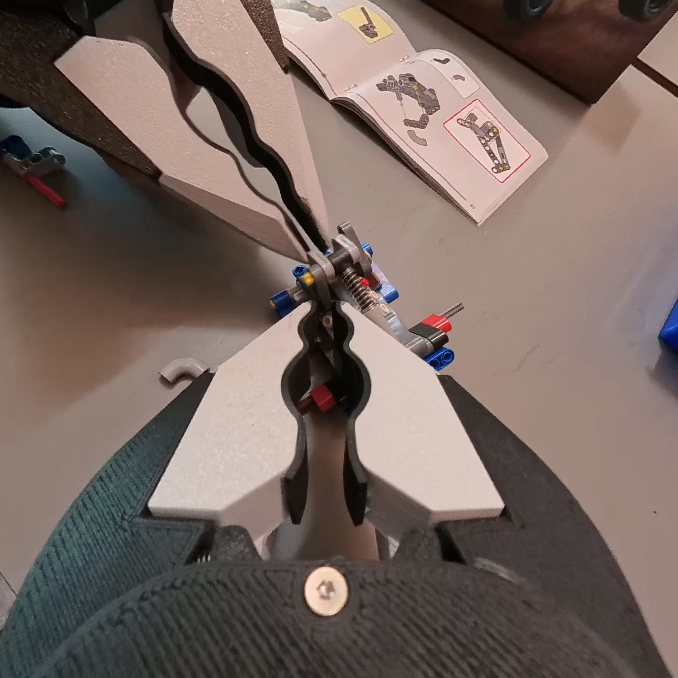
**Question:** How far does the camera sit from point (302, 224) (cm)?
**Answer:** approx. 15.4 centimeters

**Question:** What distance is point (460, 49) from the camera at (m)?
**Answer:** approx. 0.312 meters

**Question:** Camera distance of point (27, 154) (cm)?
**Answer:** approx. 18.7 centimeters

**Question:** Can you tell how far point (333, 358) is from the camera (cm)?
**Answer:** approx. 16.6 centimeters

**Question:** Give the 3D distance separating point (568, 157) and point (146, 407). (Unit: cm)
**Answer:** approx. 33.6 centimeters

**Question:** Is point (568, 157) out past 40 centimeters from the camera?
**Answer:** no

